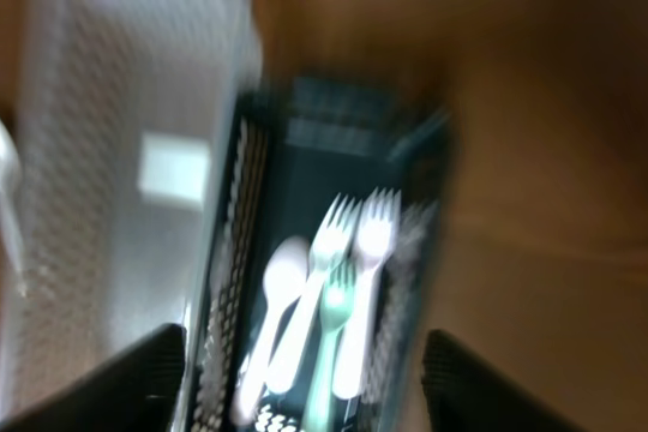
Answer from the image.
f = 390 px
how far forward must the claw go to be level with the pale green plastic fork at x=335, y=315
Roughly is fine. The pale green plastic fork at x=335, y=315 is 16 cm ahead.
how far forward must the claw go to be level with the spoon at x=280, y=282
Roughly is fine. The spoon at x=280, y=282 is 18 cm ahead.
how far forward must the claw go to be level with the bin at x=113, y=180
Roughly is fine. The bin at x=113, y=180 is 23 cm ahead.
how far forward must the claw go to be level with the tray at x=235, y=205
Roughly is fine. The tray at x=235, y=205 is 15 cm ahead.
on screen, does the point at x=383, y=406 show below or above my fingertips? In the picture, the point at x=383, y=406 is below the fingertips.
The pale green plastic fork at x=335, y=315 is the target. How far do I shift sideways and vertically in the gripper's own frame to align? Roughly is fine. The sideways and vertical offset from the gripper's axis to the pale green plastic fork at x=335, y=315 is 2 cm right and 12 cm down.
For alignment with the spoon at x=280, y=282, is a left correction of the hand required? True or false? true
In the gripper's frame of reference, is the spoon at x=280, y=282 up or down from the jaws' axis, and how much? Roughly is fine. For the arm to point straight at the spoon at x=280, y=282, its up/down shift in gripper coordinates is 10 cm down.
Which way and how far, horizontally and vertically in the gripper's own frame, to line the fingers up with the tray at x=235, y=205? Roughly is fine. To center the tray at x=235, y=205 on the tool axis, the gripper moves 4 cm left and 3 cm down.
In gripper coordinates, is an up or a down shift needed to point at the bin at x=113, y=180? For pointing at the bin at x=113, y=180, the required vertical shift in the tool frame is down.
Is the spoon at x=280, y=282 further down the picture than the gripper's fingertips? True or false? False.
